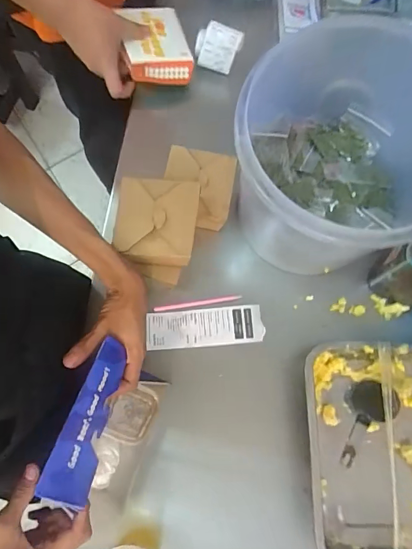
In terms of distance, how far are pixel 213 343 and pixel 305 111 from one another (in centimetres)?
35.7

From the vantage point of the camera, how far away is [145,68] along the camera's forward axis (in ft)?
2.12

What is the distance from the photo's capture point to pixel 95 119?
3.159 ft

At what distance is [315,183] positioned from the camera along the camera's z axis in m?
0.57

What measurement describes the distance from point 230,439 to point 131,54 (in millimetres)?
599

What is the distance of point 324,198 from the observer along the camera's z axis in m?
0.56

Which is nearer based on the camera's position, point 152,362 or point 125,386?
point 125,386

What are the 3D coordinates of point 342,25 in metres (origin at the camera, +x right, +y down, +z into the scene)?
(0.149, -0.274, 0.473)

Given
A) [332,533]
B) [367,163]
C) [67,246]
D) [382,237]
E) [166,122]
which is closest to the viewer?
[382,237]

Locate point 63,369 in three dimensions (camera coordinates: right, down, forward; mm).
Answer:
(-165, 110, 440)

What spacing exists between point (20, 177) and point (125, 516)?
0.47 metres

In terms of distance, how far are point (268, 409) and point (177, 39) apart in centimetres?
59.5

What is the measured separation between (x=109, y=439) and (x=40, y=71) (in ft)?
4.97

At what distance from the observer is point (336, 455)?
1.834 feet

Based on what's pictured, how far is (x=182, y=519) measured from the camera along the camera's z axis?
538 millimetres

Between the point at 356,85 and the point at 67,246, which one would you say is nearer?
the point at 67,246

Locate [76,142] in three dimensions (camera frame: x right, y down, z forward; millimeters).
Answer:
(-547, -543, 1674)

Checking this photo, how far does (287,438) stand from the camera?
55.8 centimetres

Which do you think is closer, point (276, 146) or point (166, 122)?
point (276, 146)

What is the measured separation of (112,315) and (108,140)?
695mm

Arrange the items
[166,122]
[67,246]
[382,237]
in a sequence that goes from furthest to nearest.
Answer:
[166,122], [67,246], [382,237]

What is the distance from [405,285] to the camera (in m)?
0.55

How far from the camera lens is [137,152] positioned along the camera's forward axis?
0.89 meters
